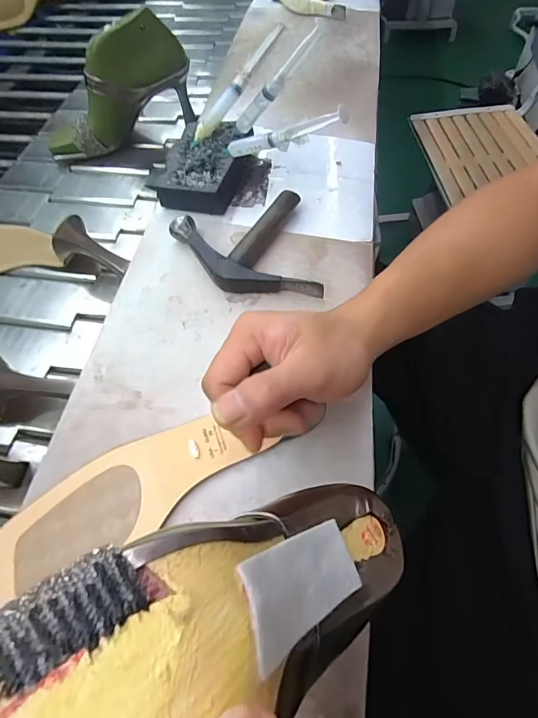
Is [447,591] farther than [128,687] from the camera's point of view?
Yes

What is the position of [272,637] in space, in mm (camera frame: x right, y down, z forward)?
(3, 81, 137)

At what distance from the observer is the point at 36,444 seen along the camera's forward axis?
1.331 ft

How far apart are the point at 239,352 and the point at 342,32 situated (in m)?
0.663

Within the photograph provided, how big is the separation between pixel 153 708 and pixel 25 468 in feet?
1.107

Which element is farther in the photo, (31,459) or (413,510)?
(413,510)

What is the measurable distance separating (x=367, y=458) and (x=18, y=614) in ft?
0.785

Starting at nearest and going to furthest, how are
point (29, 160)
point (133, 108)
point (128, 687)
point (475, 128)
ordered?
point (128, 687) → point (133, 108) → point (29, 160) → point (475, 128)

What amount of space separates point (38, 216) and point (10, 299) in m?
0.136

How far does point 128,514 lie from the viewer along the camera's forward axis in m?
0.309

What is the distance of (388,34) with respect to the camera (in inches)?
67.42

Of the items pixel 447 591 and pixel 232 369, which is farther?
pixel 447 591

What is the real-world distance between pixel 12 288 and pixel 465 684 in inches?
24.01

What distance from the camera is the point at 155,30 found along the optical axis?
1.492 ft

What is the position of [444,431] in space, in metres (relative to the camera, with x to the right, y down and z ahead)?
(0.231, 0.086, 0.508)

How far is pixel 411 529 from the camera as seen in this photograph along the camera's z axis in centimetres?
47.0

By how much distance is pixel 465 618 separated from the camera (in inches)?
16.45

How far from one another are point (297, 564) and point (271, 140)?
0.360 metres

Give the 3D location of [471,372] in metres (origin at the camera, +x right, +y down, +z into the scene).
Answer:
(0.268, 0.012, 0.497)

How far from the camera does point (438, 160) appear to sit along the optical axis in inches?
31.47

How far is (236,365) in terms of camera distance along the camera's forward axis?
0.247 metres

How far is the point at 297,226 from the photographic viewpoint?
403 mm

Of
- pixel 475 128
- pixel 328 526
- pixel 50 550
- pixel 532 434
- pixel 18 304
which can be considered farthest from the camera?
pixel 475 128
